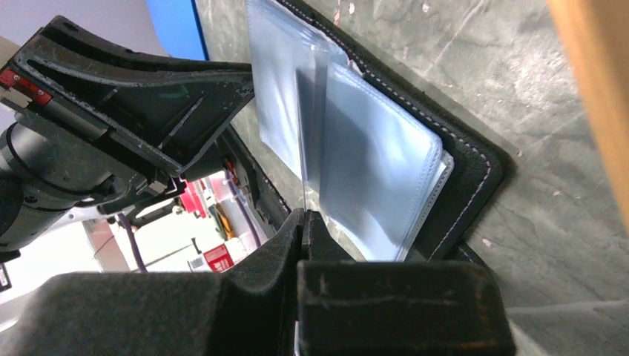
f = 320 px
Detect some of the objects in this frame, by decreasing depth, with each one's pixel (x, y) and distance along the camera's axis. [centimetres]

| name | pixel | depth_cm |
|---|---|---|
| blue object | [176, 24] | 38.5 |
| blue object | [376, 171] | 12.8 |
| black leather wallet | [479, 165] | 9.1 |

